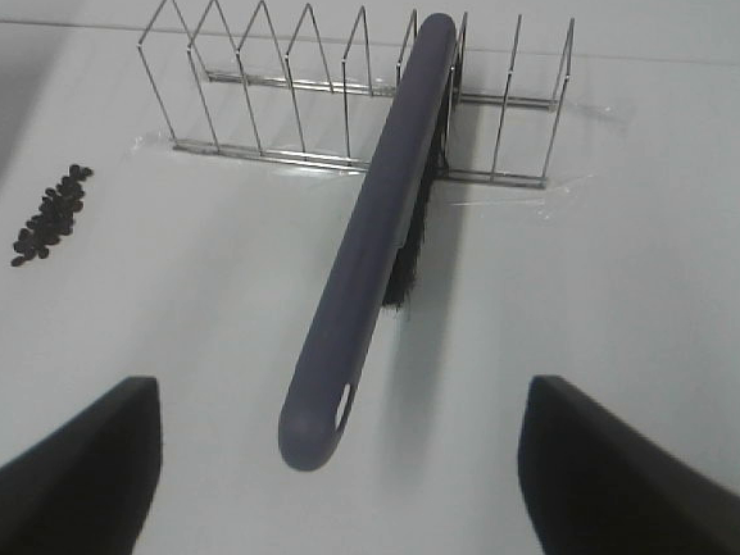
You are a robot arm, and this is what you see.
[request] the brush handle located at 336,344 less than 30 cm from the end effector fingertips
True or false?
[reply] true
